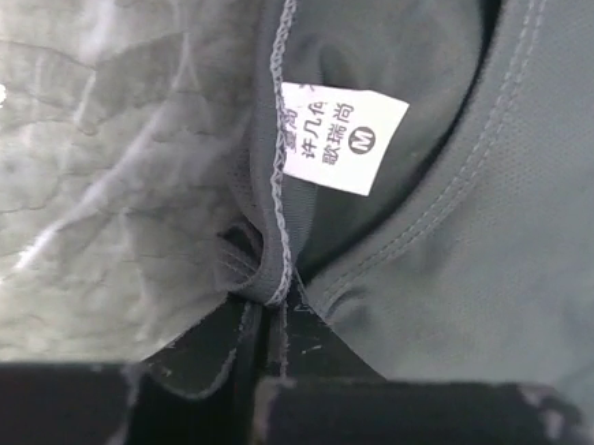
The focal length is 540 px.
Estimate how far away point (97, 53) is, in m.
0.113
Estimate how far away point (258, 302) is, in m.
0.112
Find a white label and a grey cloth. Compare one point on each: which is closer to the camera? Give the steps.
White label: at (339, 131), depth ≈ 12.5 cm
Grey cloth: at (541, 234), depth ≈ 15.0 cm
Compare the depths: 12.5 < 15.0
Closer: white label
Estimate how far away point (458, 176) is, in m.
0.132
